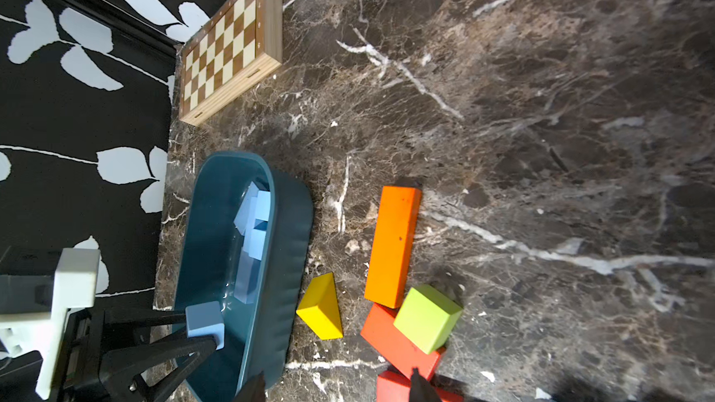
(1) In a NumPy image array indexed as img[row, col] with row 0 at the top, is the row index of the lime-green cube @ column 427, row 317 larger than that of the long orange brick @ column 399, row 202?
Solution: Yes
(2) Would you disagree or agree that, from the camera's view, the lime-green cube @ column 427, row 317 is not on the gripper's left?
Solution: Agree
